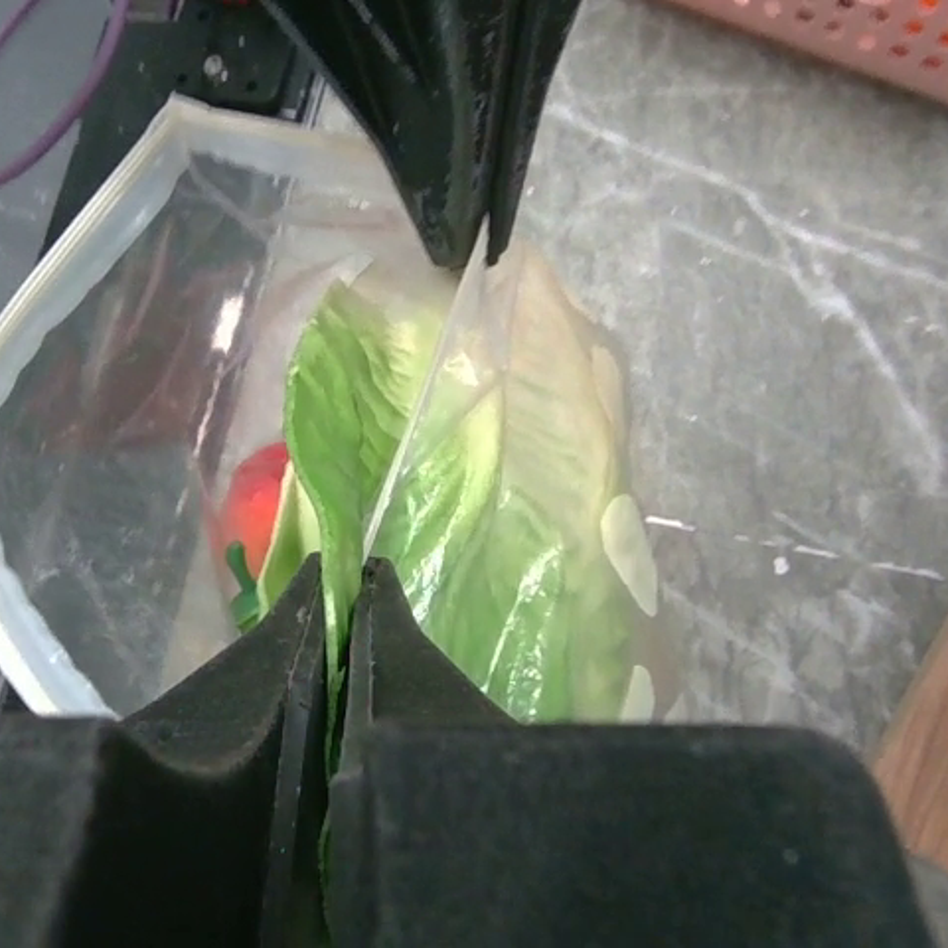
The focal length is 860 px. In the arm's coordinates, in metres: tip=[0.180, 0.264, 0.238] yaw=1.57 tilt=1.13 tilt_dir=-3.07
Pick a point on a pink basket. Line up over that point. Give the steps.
Pink basket: at (943, 48)
Spot straight below the gripper: (456, 645)
Gap right in the image ≈ 0.218 m
Gap up in the image ≈ 0.245 m
Image right, in the arm's axes = (cos(yaw), sin(yaw)) = (cos(1.57), sin(1.57)) = (0.001, 1.000)
Image up, in the arm's axes = (-sin(yaw), cos(yaw)) = (-1.000, 0.001)
Move = gap right × image right + gap up × image up = 0.218 × (0.001, 1.000) + 0.245 × (-1.000, 0.001) = (-0.245, 0.218) m
Target = tip + move = (0.180, 0.264) + (-0.245, 0.218) = (-0.065, 0.482) m
Distance to move = √((-0.245)² + 0.218²) = 0.328 m
Lined up already (within 0.02 m)? 0.328 ≥ 0.02, so no
